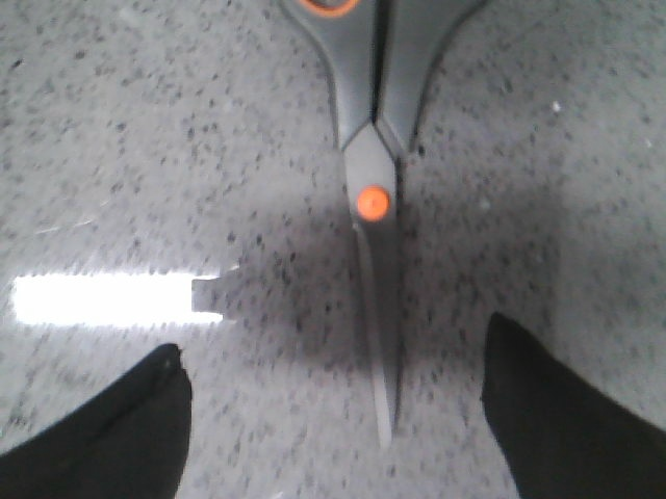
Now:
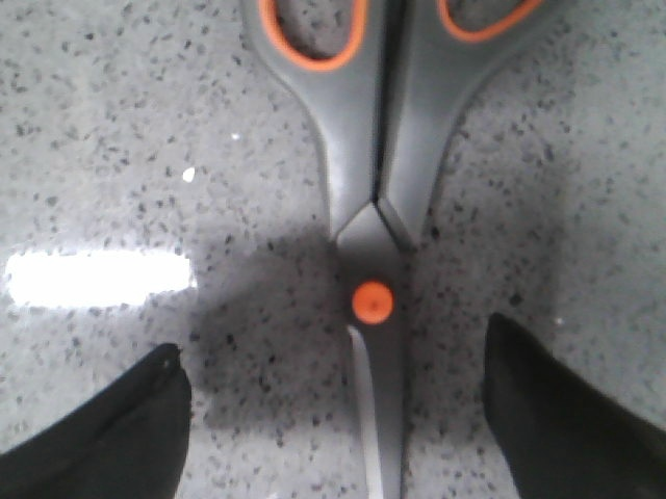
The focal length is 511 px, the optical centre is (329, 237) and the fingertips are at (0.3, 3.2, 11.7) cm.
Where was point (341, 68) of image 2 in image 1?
[346, 14]
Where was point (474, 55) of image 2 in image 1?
[446, 4]
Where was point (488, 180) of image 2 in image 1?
[462, 107]
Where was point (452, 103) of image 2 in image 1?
[430, 39]
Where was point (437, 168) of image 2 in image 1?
[420, 95]
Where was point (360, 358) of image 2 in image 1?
[363, 251]
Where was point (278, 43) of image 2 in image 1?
out of view
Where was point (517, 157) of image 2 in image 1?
[484, 88]
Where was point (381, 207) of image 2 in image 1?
[378, 126]
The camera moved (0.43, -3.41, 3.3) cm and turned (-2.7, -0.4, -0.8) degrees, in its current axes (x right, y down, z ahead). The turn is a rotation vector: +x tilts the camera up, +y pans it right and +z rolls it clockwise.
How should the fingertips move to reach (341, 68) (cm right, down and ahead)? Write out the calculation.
Match in image 1: (346, 14)
Lens distortion: small
With the camera's turn undone = (346, 14) rotated by (2.7, 0.4, 0.8) degrees = (353, -15)
Disparity in y = -15 − 68 = -83 px
Pixels from centre = -15 − 237 = -252 px
Depth = (focal length × move down − pixels from centre × move ahead) ÷ disparity = (511 × (-3.41) − (-252) × 3.3) ÷ (-83) = (-1742.51 − (-831.6)) ÷ (-83) = -910.91 ÷ (-83) = 11.0 cm
Right of the camera = (x − centre x) × depth ÷ focal length = (341 − 329) × 11.0 ÷ 511 = 0.3 cm
Down from the camera = (y − centre y) × depth ÷ focal length = (68 − 237) × 11.0 ÷ 511 = -3.6 cm
From the fingertips = (right, down, depth) − fingertips = (0.3, -3.6, 11.0) − (0.3, 3.2, 11.7) = (0.0, -6.8, -0.7) cm
Would the fingertips close on that exact spot? no
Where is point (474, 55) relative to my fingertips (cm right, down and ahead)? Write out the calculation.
Match in image 1: (446, 4)
Lens distortion: small
With the camera's turn undone = (446, 4) rotated by (2.7, 0.4, 0.8) degrees = (456, -24)
Disparity in y = -24 − 55 = -79 px
Pixels from centre = -24 − 237 = -261 px
Depth = (focal length × move down − pixels from centre × move ahead) ÷ disparity = (511 × (-3.41) − (-261) × 3.3) ÷ (-79) = (-1742.51 − (-861.3)) ÷ (-79) = -881.21 ÷ (-79) = 11.2 cm
Right of the camera = (x − centre x) × depth ÷ focal length = (474 − 329) × 11.2 ÷ 511 = 3.2 cm
Down from the camera = (y − centre y) × depth ÷ focal length = (55 − 237) × 11.2 ÷ 511 = -4.0 cm
From the fingertips = (right, down, depth) − fingertips = (3.2, -4.0, 11.2) − (0.3, 3.2, 11.7) = (2.9, -7.2, -0.5) cm
Would the fingertips close on that exact spot? no
